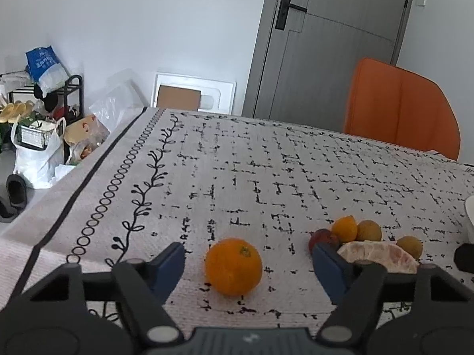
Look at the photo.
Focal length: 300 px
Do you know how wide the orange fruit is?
38 mm

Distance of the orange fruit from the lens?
177 mm

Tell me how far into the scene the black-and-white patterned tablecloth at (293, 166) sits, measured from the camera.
373 mm

